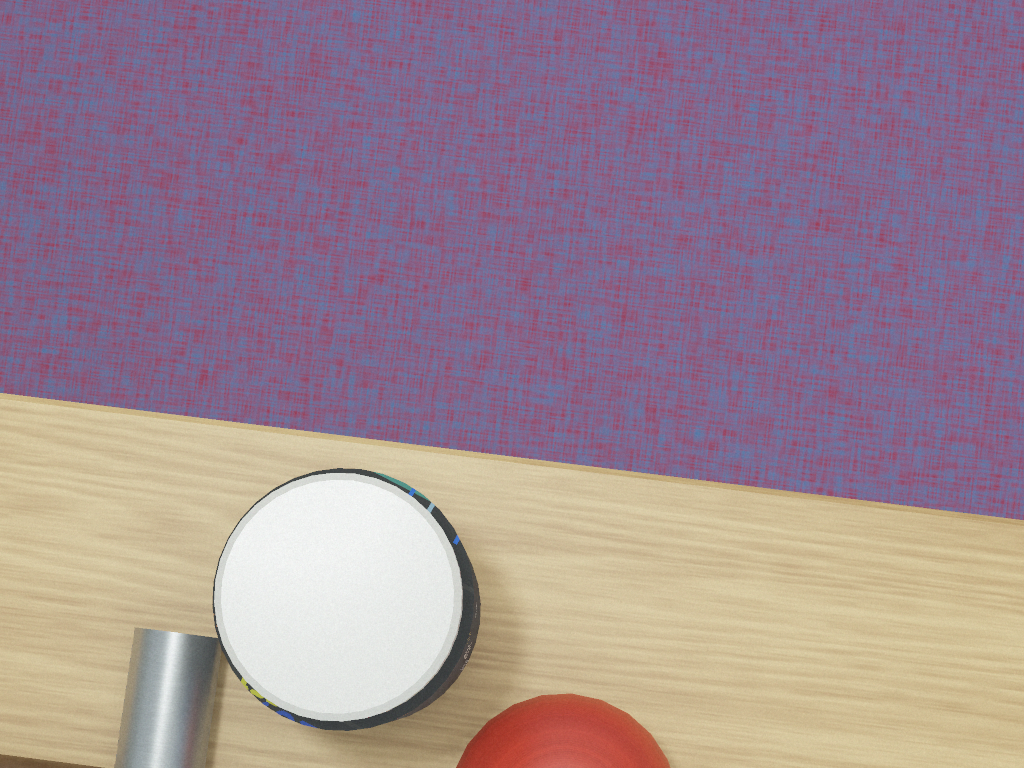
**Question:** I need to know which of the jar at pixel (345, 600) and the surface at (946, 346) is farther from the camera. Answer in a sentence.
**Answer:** Comparing the surface at (946, 346) and the jar at pixel (345, 600), the more distant object is the surface at (946, 346).

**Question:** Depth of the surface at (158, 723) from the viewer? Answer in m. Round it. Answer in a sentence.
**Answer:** Looking through the camera, the surface at (158, 723) is about 0.72 m away.

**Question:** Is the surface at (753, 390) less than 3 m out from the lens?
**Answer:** Yep.

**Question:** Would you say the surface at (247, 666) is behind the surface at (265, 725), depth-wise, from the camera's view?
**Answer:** Nope.

